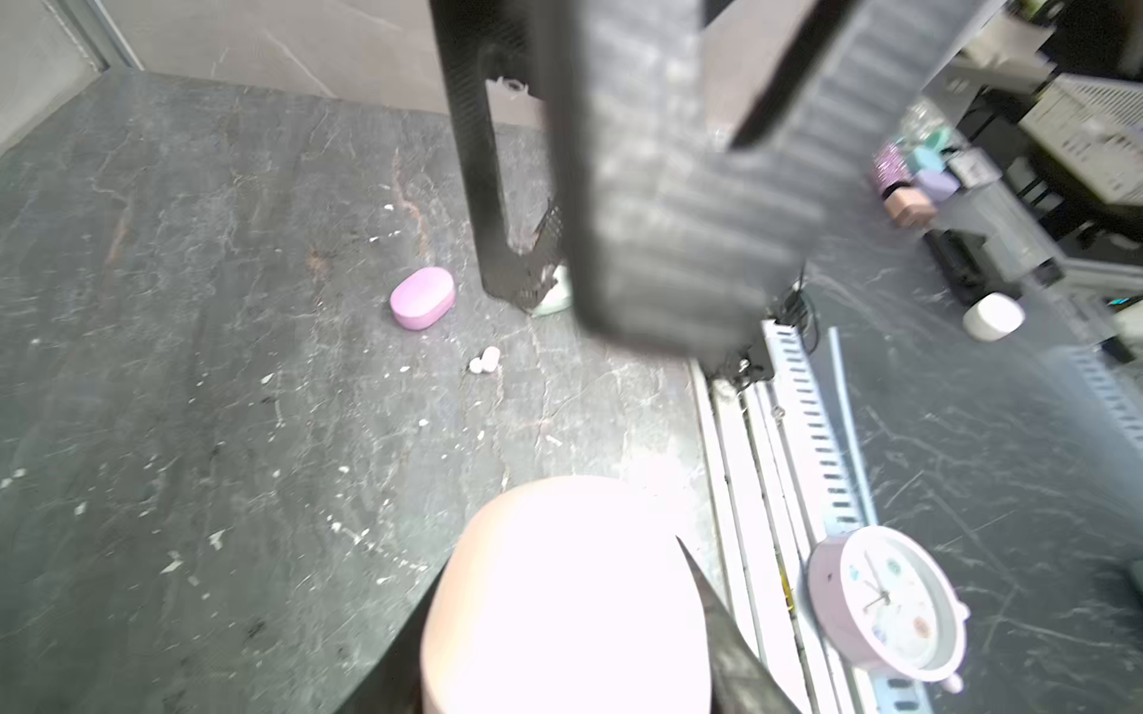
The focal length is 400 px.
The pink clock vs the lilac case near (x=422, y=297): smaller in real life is the lilac case.
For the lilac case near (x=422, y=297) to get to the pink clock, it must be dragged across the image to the right.
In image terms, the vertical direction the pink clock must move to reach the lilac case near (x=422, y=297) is up.
